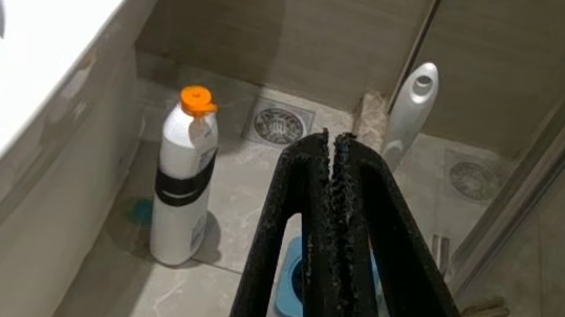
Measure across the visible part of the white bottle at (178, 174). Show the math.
Real size ≈ 6.4 cm
Edges: (156, 171), (211, 179)
Size in the image = √((211 − 156)² + (179 − 171)²) = 56 px
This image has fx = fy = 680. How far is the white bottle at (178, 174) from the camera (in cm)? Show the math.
Depth = focal length × real size / size in the image = 680 × 6.4 / 56 = 77.7 cm
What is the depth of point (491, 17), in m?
0.91
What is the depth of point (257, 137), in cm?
106.4
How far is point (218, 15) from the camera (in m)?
1.05
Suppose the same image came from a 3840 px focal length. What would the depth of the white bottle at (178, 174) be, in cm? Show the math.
Depth = focal length × real size / size in the image = 3840 × 6.4 / 56 = 438.9 cm
